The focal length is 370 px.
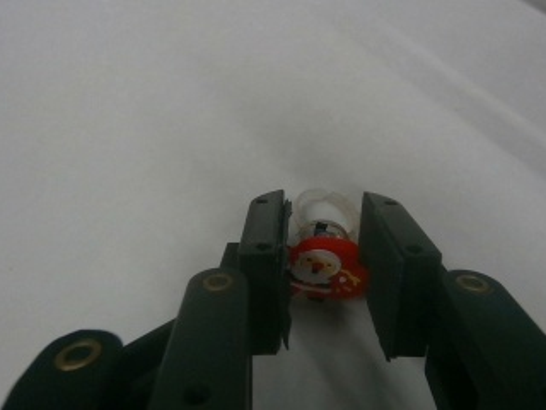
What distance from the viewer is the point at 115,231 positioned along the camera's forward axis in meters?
0.120

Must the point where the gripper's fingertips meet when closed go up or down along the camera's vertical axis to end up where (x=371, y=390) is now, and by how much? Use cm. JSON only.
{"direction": "down", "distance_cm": 4.2}

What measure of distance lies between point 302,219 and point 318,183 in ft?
0.081

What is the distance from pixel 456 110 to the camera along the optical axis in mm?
132

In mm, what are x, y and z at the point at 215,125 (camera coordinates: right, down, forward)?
(-20, -29, 134)

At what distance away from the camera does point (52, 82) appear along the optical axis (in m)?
0.144

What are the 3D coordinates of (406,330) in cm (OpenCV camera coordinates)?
(2.7, 2.5, 7.3)

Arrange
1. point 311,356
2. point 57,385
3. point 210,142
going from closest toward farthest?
point 57,385
point 311,356
point 210,142

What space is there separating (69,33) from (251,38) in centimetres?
7.6

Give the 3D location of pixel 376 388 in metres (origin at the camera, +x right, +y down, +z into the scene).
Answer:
(0.028, 0.050, 0.099)

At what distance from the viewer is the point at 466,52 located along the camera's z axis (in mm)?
142

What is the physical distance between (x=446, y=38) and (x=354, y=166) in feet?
0.233

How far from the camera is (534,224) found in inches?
4.50

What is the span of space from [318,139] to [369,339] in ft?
0.221

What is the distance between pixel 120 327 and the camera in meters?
0.109

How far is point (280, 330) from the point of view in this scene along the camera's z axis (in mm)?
75

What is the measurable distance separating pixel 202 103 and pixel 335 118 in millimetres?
49

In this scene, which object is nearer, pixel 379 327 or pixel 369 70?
pixel 379 327

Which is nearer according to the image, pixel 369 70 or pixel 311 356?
pixel 311 356

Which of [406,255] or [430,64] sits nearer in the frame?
[406,255]

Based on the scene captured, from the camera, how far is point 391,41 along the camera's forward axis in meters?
0.146

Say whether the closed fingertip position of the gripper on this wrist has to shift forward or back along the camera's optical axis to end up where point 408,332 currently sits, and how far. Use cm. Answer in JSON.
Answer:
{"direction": "back", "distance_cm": 3.9}

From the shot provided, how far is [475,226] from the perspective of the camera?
0.378 ft

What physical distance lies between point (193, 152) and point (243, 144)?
0.057 ft

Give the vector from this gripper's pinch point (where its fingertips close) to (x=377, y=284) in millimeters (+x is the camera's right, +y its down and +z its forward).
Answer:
(10, 9, -31)

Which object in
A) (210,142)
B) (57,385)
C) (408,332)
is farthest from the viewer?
(210,142)

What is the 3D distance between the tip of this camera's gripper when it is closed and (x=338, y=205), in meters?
0.011
